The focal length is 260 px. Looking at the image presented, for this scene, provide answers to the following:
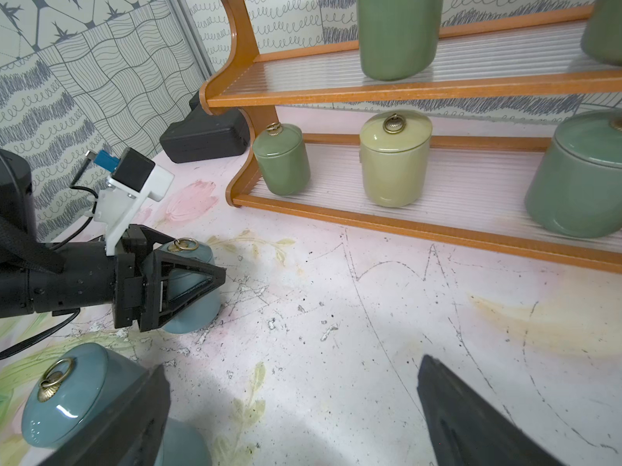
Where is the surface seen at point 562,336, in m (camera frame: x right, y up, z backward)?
(0.218, -0.084, -0.247)

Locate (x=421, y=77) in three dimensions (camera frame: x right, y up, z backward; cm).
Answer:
(10.9, 14.5, -26.7)

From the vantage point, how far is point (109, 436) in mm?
65

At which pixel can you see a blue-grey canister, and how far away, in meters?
(193, 310), 0.284 meters

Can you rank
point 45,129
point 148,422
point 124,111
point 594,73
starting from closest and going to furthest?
point 148,422, point 594,73, point 45,129, point 124,111

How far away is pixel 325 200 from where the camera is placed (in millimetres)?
401

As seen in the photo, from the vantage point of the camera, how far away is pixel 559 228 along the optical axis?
0.285m

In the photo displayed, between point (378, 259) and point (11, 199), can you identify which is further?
point (378, 259)

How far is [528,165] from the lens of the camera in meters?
0.361

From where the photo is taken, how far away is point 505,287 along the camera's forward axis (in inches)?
11.09

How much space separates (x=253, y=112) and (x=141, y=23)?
42.7 centimetres

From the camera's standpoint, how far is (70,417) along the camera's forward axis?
7.94 inches

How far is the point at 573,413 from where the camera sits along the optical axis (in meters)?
0.216

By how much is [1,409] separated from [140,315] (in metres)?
0.270

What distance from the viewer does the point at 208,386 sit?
274mm

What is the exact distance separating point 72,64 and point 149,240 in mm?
485

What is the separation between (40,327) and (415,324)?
52.7 cm

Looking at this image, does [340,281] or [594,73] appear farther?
[340,281]
